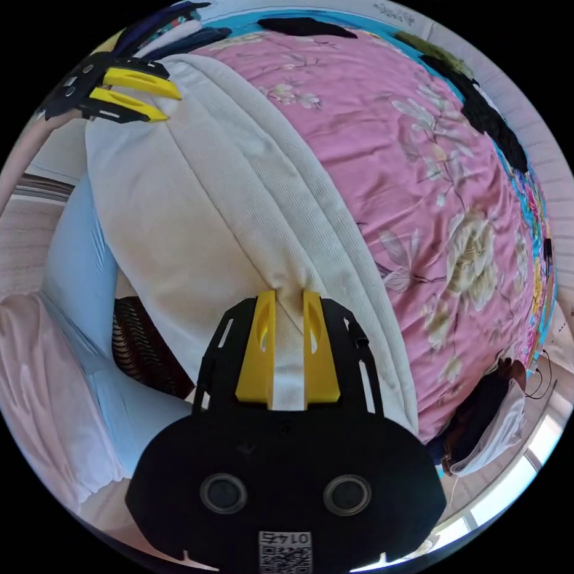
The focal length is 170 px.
Along the camera's viewing axis, the point at x=402, y=323 is eight inches out.
Out of the point at x=235, y=344 and the point at x=392, y=252, the one further from the camera is the point at x=392, y=252.
Of the point at x=349, y=373 and the point at x=335, y=152, the shallower in depth is the point at x=349, y=373.
Measured from the camera, the point at x=422, y=219 is eight inches away.
